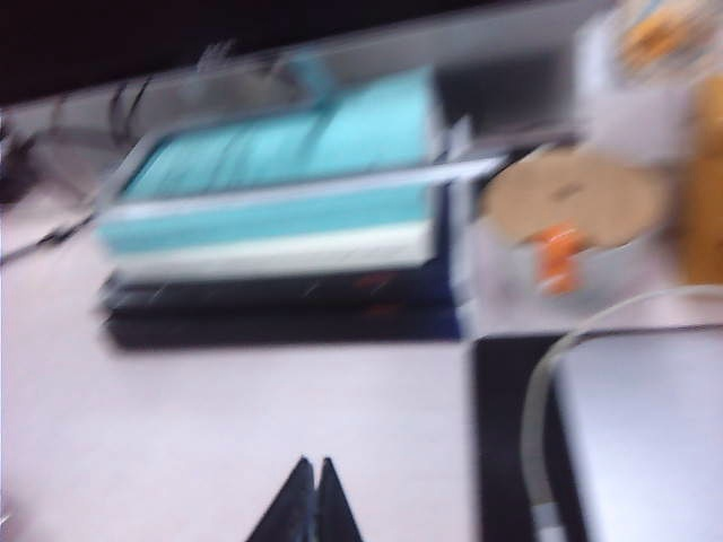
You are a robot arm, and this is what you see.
Does the books seen at <271, 209> appear on the right-hand side relative to the gripper?
No.
